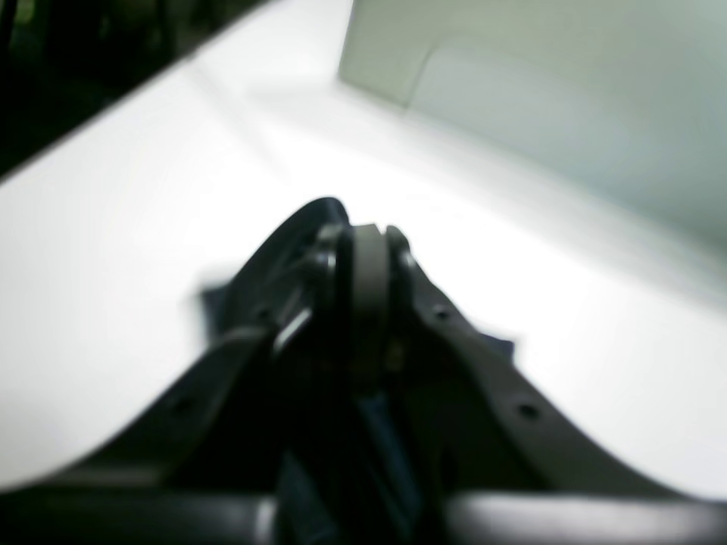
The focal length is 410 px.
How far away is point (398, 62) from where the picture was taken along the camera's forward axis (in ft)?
1.70

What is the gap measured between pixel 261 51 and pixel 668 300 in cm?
62.1

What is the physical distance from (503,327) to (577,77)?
0.31m

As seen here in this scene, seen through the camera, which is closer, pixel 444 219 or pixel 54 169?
pixel 54 169

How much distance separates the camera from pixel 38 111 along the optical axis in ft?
2.53

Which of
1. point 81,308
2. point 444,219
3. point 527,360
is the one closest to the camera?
point 81,308

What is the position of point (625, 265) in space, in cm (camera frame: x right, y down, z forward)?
(30.7, -0.8, 48.9)

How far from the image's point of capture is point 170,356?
0.28 metres

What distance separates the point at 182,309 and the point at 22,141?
671 millimetres

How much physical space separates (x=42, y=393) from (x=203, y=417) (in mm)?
260

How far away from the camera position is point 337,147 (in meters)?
0.49

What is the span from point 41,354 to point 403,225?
0.32 metres

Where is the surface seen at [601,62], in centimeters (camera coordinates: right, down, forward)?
(26.0, -22.9, 45.4)

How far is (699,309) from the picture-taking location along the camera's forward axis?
1.560ft

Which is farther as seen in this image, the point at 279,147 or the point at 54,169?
the point at 279,147

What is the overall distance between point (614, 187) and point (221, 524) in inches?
24.36

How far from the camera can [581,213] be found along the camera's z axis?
53.8 centimetres

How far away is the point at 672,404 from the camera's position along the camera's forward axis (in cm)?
37.1

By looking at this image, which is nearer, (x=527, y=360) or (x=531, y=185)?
(x=527, y=360)

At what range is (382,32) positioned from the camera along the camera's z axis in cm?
49.9

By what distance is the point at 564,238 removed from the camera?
48.9cm

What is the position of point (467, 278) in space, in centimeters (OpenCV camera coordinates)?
(10.1, 0.6, 40.4)

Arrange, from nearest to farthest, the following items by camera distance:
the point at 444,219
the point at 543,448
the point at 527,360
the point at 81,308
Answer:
the point at 543,448, the point at 81,308, the point at 527,360, the point at 444,219
